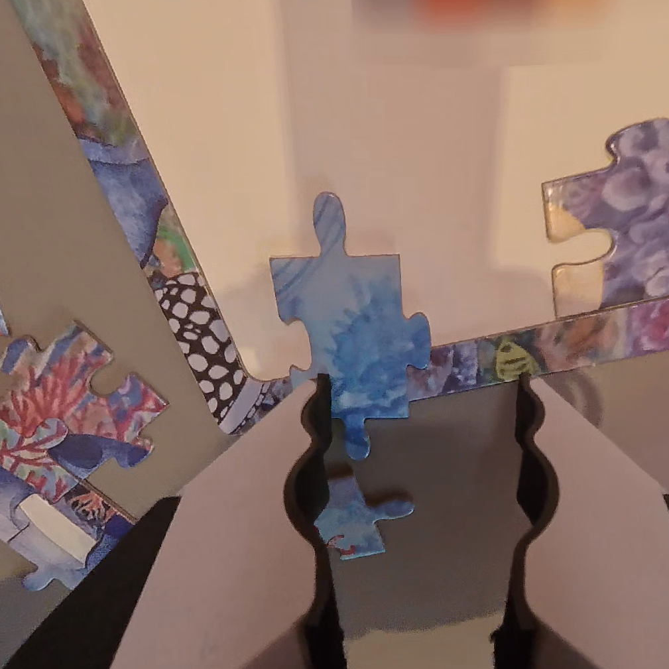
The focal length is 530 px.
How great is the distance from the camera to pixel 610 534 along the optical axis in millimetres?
73

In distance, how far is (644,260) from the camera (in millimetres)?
131

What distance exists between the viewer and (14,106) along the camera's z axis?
0.504 ft

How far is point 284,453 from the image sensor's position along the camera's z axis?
10.2 cm

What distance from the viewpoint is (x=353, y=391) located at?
16.1 cm

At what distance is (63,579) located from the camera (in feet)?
0.690

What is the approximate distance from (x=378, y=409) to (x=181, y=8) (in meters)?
0.105

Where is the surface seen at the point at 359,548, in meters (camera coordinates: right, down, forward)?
(0.010, 0.077, 0.179)

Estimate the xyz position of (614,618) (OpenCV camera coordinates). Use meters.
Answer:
(0.037, 0.037, 0.060)

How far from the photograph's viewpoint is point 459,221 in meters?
0.139

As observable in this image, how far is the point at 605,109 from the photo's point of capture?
12.4 centimetres

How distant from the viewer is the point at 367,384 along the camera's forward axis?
15.9 cm

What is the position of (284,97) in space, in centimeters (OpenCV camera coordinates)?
(-0.9, -5.2, 14.0)

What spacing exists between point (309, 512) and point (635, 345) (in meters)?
0.101
